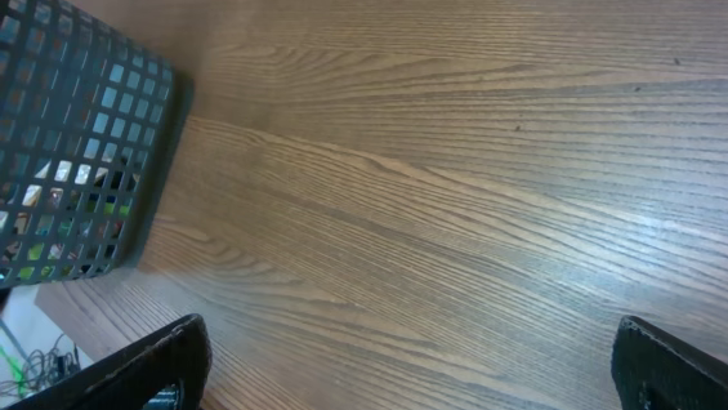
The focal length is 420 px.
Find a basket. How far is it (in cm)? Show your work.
Pixel: (95, 97)
Edge pixels: (95, 19), (95, 275)
Size in pixels = 275 − 19 = 256 px
Real size ≈ 35.5 cm
Distance from the camera = focal length × real size ÷ size in pixels = 420 × 35.5 ÷ 256 = 58.2 cm
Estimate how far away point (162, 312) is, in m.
0.614
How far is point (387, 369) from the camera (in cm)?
41.9
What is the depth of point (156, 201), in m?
0.668
